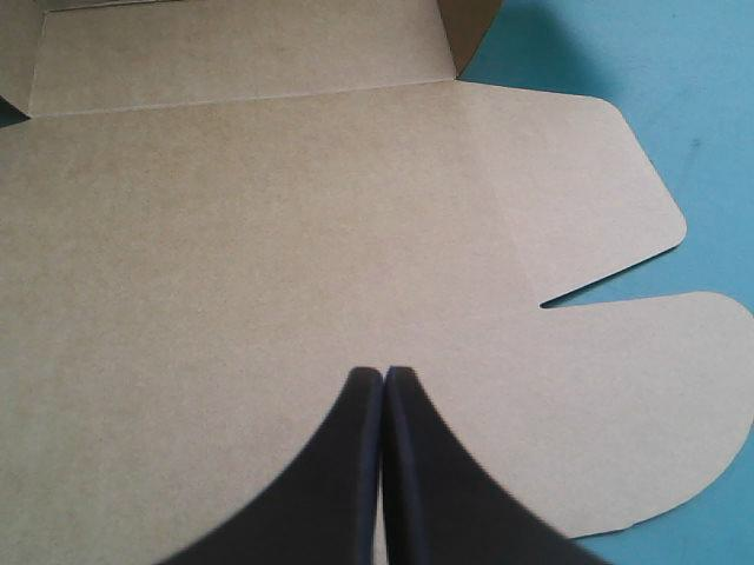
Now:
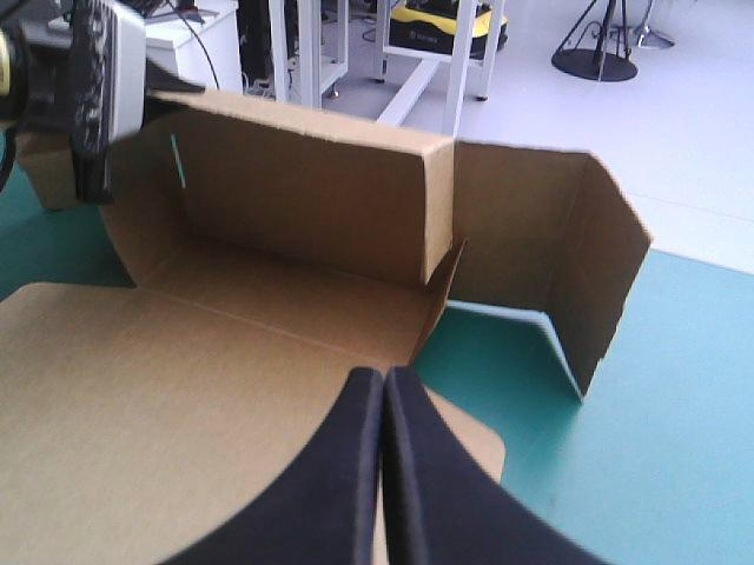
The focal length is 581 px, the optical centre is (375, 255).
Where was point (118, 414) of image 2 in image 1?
[202, 50]
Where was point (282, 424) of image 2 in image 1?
[383, 69]
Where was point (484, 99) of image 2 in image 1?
out of view
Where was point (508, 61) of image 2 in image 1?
out of view
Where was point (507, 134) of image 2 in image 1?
out of view
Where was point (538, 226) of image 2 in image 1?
out of view
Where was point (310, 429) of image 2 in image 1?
[415, 74]
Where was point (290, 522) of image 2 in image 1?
on the gripper
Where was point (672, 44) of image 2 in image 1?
out of view
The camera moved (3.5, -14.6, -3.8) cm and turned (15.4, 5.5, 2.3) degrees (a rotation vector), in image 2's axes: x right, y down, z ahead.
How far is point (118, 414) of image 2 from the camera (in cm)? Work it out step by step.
Same point in image 1: (202, 50)
Lens distortion: small
Without the rotation = (202, 50) rotated by (-15.4, -5.5, -2.3) degrees = (145, 218)
Disparity in y = 218 − 414 = -196 px
Pixels from centre = 218 − 255 = -37 px
Depth = (focal length × move down − pixels from centre × move ahead) ÷ disparity = (581 × (-14.6) − (-37) × (-3.8)) ÷ (-196) = (-8482.6 − 140.6) ÷ (-196) = -8623.2 ÷ (-196) = 44.0 cm
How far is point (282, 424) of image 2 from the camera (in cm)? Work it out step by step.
Same point in image 1: (383, 69)
Lens distortion: small
Without the rotation = (383, 69) rotated by (-15.4, -5.5, -2.3) degrees = (324, 232)
Disparity in y = 232 − 424 = -192 px
Pixels from centre = 232 − 255 = -23 px
Depth = (focal length × move down − pixels from centre × move ahead) ÷ disparity = (581 × (-14.6) − (-23) × (-3.8)) ÷ (-192) = (-8482.6 − 87.4) ÷ (-192) = -8570 ÷ (-192) = 44.6 cm
